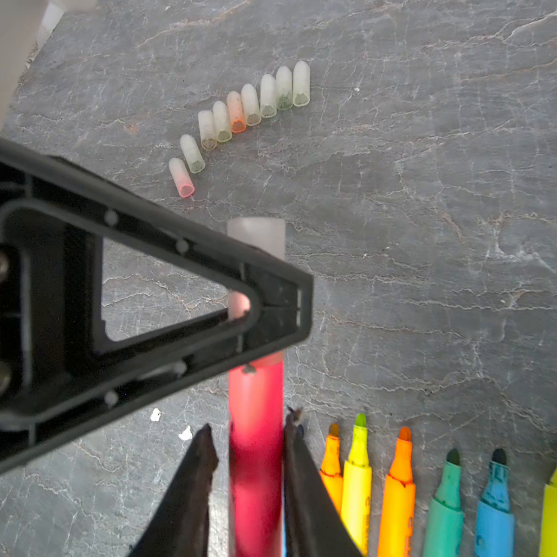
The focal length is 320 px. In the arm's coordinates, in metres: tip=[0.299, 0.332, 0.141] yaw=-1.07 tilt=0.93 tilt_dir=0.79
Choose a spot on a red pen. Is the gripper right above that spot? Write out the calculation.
Red pen: pixel (256, 434)
Spot straight below the gripper: (240, 447)
Error right in the image ≈ 0.010 m
Error up in the image ≈ 0.004 m
Image right, in the arm's axes = (cos(yaw), sin(yaw)) = (cos(-1.07), sin(-1.07)) = (0.480, -0.877)
Image up, in the arm's axes = (-sin(yaw), cos(yaw)) = (0.877, 0.480)
Move = error right × image right + error up × image up = 0.010 × (0.480, -0.877) + 0.004 × (0.877, 0.480) = (0.008, -0.007) m
Target = tip + move = (0.299, 0.332) + (0.008, -0.007) = (0.307, 0.325) m
Distance to move = √(0.008² + (-0.007)²) = 0.011 m
Lined up (within 0.02 m)? 0.011 < 0.02, so yes
